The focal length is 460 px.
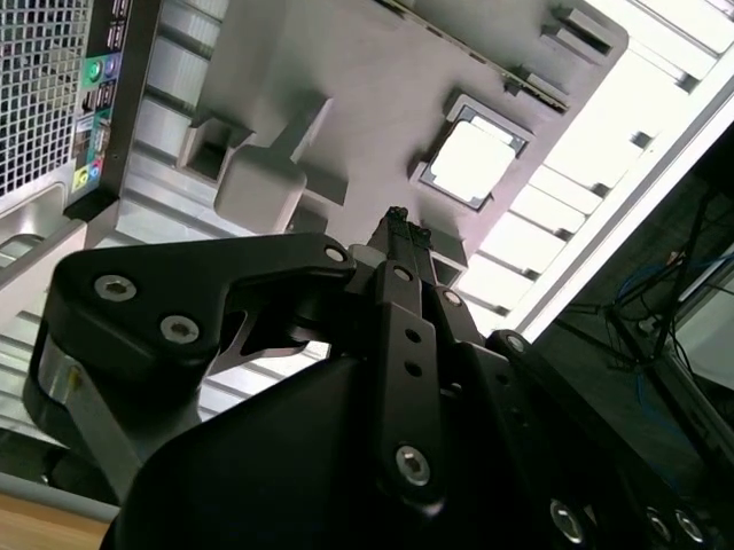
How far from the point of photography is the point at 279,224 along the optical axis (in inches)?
7.14

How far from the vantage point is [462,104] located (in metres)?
0.27

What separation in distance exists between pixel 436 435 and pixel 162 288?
0.171ft

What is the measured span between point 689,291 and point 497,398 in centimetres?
123.1

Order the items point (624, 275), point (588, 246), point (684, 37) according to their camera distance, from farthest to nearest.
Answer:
point (624, 275), point (588, 246), point (684, 37)

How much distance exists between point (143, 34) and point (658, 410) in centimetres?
190.0

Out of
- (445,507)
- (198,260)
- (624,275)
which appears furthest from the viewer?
(624,275)

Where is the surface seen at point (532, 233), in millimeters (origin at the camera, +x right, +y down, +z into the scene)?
(125, -30, 339)

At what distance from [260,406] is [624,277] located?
4.764 feet

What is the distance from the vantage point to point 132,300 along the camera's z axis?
0.239ft

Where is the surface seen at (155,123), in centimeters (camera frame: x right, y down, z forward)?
(-14.2, -10.1, 30.6)

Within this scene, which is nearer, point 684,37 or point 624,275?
point 684,37

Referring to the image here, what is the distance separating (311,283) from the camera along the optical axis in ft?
0.35

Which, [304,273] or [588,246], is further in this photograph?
[588,246]

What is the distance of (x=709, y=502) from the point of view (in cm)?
187.7

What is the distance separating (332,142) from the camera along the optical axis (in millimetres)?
303

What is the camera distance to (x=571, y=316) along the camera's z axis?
53.93 inches

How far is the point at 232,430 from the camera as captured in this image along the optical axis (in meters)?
0.06

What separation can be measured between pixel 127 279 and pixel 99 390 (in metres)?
0.02

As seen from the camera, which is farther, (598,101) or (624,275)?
(624,275)

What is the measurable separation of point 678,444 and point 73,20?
7.016 feet

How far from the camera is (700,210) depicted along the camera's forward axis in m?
1.15

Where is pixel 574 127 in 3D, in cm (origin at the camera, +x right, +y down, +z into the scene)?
(13.7, -9.5, 29.6)
